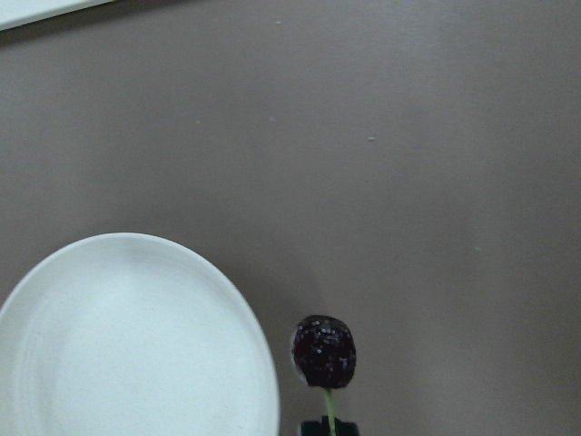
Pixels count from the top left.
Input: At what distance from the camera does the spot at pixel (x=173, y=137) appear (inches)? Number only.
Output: 11.7
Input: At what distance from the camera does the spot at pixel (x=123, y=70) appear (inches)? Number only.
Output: 12.2
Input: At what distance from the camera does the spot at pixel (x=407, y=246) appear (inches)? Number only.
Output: 10.4
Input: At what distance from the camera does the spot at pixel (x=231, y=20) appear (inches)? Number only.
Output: 11.8
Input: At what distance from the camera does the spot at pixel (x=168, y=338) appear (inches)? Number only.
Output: 11.1
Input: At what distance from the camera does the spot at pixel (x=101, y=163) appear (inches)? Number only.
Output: 12.1
